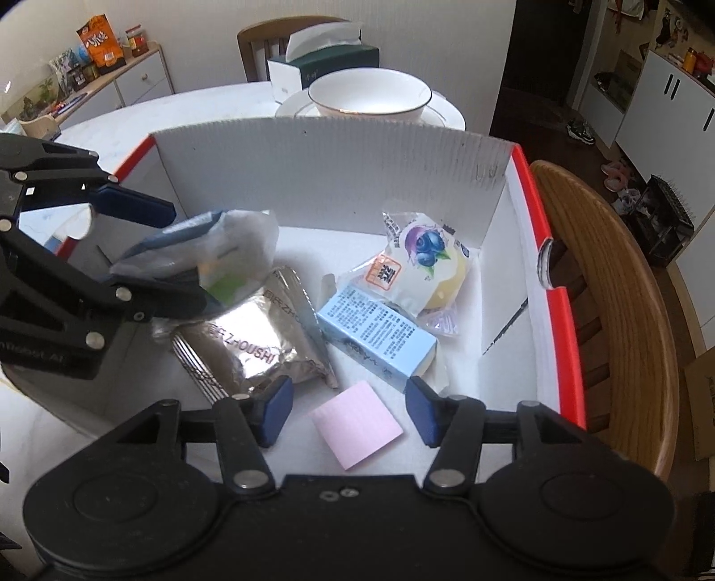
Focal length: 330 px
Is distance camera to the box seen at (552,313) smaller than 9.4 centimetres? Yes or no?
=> no
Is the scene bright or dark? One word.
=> Bright
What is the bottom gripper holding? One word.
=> Nothing
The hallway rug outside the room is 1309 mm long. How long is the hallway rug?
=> The hallway rug is 1309 mm long.
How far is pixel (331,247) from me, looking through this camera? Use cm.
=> That's 27.3 centimetres.
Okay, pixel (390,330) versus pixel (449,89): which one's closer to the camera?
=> Pixel (390,330) is nearer.
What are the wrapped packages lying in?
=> An open white box with red edges
